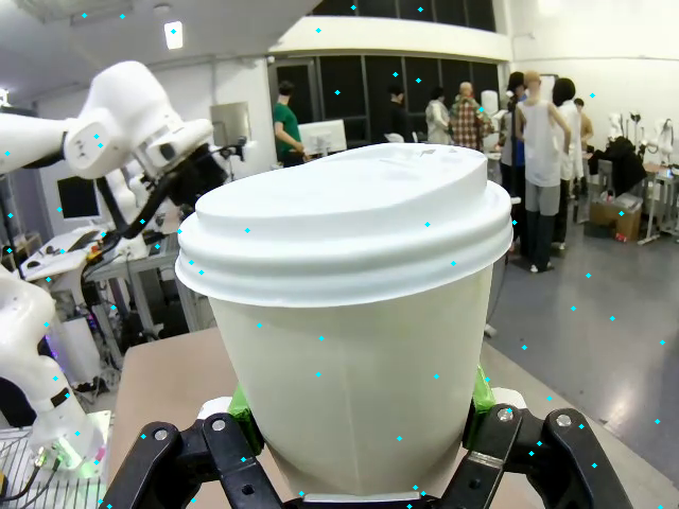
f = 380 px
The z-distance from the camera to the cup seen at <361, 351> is 0.08 m.
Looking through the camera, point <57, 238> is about 2.40 m away.
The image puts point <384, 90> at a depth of 6.22 m.
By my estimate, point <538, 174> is 2.70 m from the camera.
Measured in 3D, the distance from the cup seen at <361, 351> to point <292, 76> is 6.45 m.
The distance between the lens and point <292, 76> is 5.71 m.
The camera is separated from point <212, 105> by 5.46 m.
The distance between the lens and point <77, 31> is 2.41 m.
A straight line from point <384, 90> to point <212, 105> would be 2.91 m long.
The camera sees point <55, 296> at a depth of 1.94 m.
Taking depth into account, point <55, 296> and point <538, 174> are 3.52 m apart.
